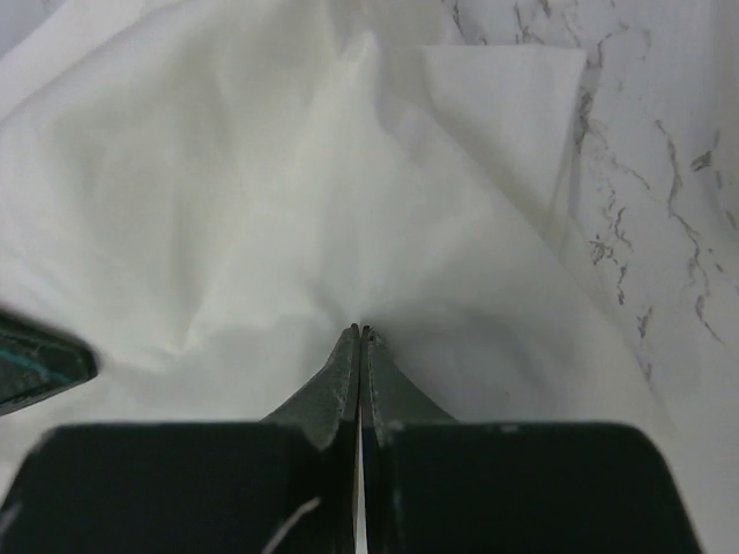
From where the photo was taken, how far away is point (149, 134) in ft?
0.48

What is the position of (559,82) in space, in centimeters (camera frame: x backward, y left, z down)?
(-14.7, -6.3, -6.4)

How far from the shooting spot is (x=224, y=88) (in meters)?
0.15

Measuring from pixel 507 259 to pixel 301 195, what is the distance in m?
0.07

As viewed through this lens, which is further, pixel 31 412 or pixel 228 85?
pixel 31 412

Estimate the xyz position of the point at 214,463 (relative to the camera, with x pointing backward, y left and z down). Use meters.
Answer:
(-0.032, 0.011, 0.013)

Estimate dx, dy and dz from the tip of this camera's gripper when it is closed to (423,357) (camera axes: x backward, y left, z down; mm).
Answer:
(-3, -21, 6)

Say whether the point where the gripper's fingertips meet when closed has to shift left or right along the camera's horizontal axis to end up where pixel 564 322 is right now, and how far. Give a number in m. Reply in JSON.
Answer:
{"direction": "right", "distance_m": 0.064}

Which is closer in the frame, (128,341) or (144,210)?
(144,210)

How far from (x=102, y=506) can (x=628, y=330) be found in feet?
0.50

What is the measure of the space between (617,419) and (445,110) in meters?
0.12

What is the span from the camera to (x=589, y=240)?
147 mm

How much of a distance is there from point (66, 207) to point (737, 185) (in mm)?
213

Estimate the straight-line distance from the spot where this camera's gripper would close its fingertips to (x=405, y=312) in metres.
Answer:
0.02

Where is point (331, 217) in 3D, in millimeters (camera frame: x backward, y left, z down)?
(-154, 12, -21)

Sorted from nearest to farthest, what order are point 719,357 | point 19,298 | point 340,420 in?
1. point 340,420
2. point 719,357
3. point 19,298

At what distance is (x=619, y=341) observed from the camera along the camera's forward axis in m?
0.14

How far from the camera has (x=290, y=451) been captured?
0.116 feet

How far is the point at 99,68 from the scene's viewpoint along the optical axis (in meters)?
0.14

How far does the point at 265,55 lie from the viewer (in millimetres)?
144

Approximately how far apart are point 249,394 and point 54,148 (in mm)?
107

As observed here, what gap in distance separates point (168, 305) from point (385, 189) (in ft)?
0.30

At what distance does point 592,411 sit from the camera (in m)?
0.14

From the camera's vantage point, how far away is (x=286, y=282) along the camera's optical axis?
161 mm

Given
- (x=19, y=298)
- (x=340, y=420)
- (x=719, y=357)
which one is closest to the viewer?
(x=340, y=420)

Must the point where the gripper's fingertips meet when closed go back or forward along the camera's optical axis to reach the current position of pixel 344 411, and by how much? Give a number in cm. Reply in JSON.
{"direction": "back", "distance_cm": 6.6}
